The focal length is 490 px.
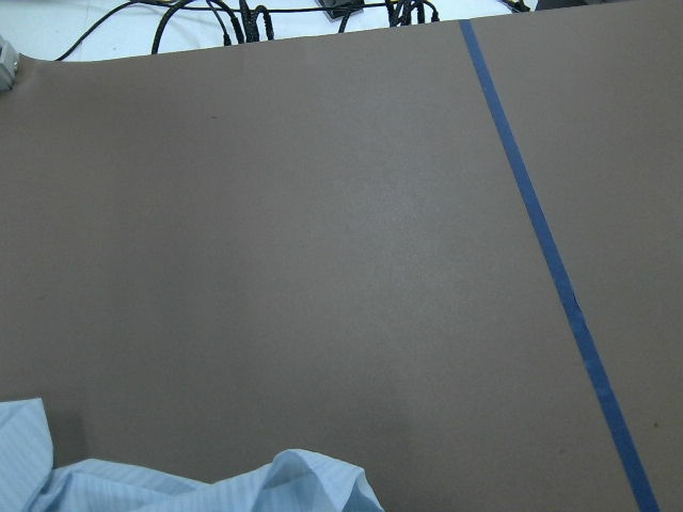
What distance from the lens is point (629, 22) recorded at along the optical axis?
0.424 metres

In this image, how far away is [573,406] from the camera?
27.3cm

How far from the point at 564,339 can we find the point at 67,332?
29.8cm

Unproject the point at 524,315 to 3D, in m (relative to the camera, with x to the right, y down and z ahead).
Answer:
(0.110, 0.037, 0.299)

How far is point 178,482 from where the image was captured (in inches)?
10.14

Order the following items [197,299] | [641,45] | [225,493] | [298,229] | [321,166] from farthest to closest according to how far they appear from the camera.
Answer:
1. [641,45]
2. [321,166]
3. [298,229]
4. [197,299]
5. [225,493]

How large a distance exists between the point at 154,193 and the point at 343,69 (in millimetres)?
180

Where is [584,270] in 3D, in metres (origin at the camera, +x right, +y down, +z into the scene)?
(0.153, 0.010, 0.313)

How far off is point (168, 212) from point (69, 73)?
0.559ft

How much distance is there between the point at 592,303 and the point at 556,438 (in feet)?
0.286

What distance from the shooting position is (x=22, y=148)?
36.7cm

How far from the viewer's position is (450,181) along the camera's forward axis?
34.8 cm

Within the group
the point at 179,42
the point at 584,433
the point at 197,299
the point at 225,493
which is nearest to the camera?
the point at 225,493

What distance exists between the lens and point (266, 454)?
264mm

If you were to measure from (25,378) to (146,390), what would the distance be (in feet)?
0.240

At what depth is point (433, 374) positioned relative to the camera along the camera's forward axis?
283mm

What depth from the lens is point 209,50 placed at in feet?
1.361

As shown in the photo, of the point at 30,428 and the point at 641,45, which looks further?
the point at 641,45

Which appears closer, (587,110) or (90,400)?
(90,400)

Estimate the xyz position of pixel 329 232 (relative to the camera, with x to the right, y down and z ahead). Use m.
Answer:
(-0.009, -0.015, 0.330)

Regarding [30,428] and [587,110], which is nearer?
[30,428]

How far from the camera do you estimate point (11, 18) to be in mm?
601

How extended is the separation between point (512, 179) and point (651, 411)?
0.166 metres
